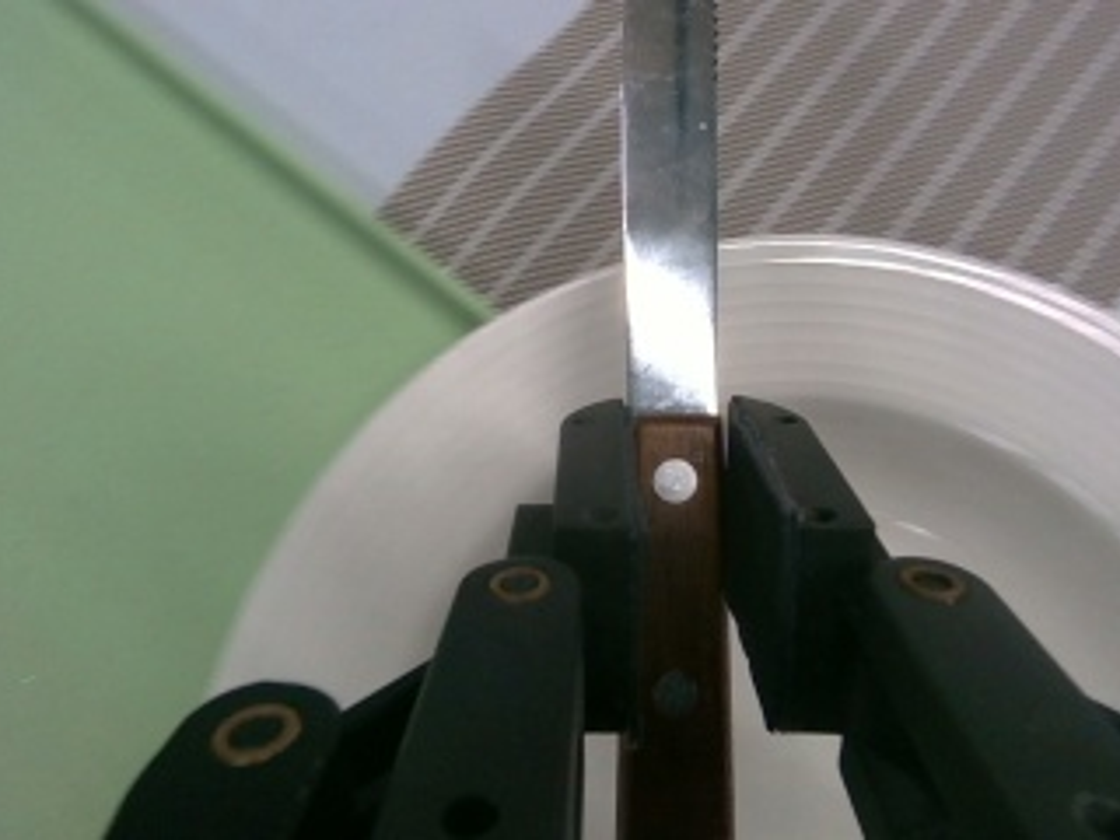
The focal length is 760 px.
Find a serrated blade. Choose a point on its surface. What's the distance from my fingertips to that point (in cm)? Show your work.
Where the fingertips would meet: pixel (667, 477), depth ~ 11.2 cm
Serrated blade: pixel (666, 92), depth ~ 9.9 cm
Forward = object depth - fingertip depth = 9.9 - 11.2 = -1.3 cm
Right of the fingertips ~ -0.1 cm
Down from the fingertips ~ -5.1 cm
Straight-line distance = sqrt(forward**2 + right**2 + down**2) = sqrt((-1.3)**2 + (-0.1)**2 + (-5.1)**2) = 5.3 cm
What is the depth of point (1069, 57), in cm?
19.1
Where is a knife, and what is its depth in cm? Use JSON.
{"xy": [677, 743], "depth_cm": 8.9}
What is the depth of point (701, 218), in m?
0.098
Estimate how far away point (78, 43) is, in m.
0.201
